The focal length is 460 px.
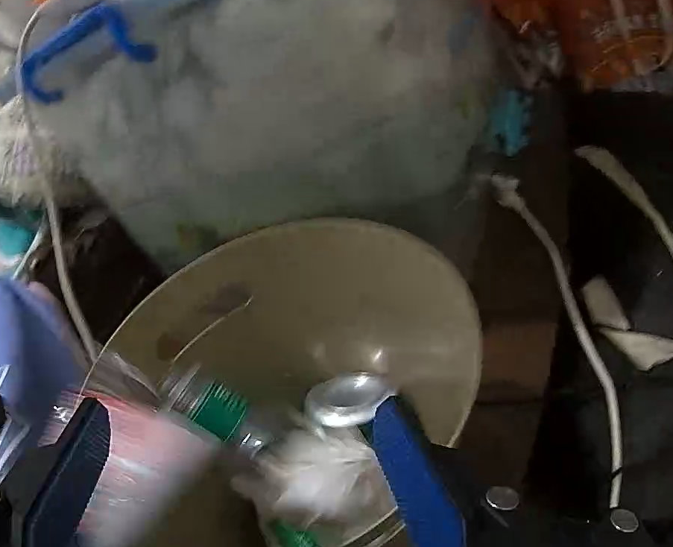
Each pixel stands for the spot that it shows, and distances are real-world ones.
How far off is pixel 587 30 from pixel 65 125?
2.904 ft

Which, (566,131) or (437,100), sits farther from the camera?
(566,131)

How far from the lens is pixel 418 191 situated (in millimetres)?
343

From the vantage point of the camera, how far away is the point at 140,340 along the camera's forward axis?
273mm

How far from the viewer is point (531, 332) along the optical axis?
0.430 m

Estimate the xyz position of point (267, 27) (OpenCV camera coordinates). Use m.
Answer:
(-0.036, -0.154, 0.256)

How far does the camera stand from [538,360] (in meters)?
0.404

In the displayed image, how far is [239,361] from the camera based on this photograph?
0.325 m

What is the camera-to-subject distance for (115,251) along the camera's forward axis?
0.570 metres

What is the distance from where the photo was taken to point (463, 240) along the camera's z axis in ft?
1.469

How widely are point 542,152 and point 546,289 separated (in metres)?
0.290

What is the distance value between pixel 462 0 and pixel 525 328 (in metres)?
0.316

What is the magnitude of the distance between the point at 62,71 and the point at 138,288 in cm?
35.6

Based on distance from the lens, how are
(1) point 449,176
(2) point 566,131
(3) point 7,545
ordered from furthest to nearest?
1. (2) point 566,131
2. (1) point 449,176
3. (3) point 7,545

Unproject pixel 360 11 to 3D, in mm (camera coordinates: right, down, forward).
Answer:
(21, -155, 243)

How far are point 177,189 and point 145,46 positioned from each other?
0.168 meters

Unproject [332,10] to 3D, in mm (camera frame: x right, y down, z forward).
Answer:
(5, -156, 244)

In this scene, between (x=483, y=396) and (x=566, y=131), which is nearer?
(x=483, y=396)

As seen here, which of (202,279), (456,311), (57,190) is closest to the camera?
(456,311)

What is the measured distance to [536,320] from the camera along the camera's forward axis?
0.436 meters

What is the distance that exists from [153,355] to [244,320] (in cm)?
7.1

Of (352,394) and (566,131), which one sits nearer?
(352,394)

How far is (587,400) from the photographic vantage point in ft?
1.182
